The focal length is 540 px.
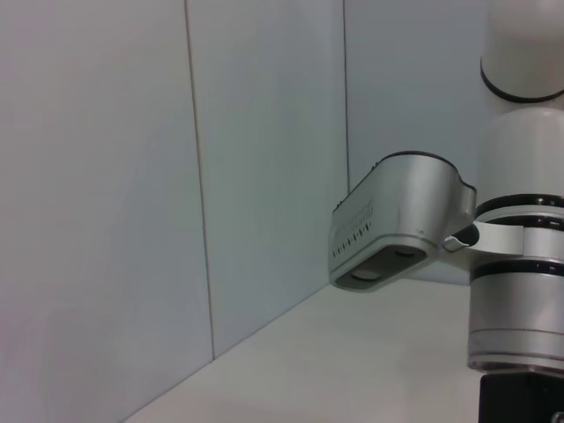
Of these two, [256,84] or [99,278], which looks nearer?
[99,278]

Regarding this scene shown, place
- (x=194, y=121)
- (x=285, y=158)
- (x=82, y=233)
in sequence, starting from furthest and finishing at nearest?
(x=285, y=158) → (x=194, y=121) → (x=82, y=233)

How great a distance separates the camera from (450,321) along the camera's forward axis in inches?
28.26

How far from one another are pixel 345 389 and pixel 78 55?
41.1 centimetres

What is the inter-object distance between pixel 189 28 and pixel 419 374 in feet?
1.47

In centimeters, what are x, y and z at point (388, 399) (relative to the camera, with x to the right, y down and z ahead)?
(11.2, 18.7, 54.3)

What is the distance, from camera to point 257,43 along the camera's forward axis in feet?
2.23

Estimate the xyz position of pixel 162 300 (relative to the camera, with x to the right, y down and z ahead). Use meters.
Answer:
(-0.117, 0.090, 0.555)

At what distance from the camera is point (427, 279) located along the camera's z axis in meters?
0.87

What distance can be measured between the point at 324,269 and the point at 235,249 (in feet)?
0.76

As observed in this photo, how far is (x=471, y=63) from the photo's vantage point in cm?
77.9

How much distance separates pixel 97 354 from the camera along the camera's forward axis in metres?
0.49

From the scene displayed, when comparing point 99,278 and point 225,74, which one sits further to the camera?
point 225,74

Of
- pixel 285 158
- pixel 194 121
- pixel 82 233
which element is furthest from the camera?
pixel 285 158

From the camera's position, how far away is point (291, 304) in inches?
30.25

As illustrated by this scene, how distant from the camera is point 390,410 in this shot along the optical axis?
1.718ft

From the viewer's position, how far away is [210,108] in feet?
2.00

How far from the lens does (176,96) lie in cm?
56.2

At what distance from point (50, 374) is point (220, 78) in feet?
1.18

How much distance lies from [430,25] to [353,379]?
52.5 cm

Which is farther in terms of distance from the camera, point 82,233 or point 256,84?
point 256,84

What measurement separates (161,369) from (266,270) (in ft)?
0.68

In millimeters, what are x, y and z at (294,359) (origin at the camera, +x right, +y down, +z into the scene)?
(22, 170, 630)
